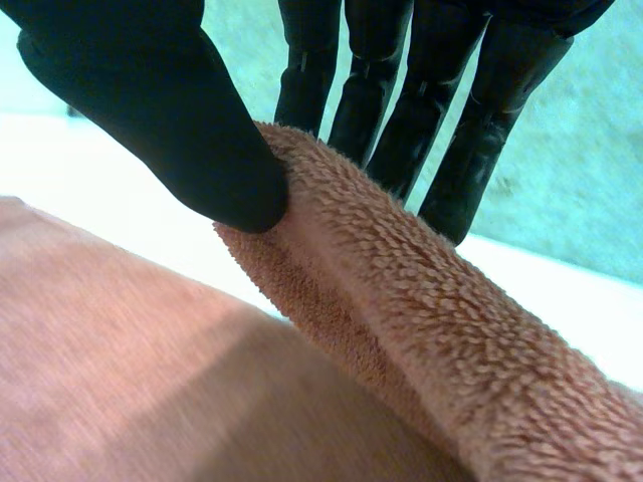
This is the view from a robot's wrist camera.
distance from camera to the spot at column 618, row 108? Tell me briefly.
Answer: Depth: 43.7 centimeters.
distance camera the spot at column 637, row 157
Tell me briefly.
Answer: Maybe 44.0 centimeters.
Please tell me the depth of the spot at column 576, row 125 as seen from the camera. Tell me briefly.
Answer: Close to 45.6 centimeters.
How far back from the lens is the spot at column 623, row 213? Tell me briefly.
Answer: 45.6 centimeters from the camera.
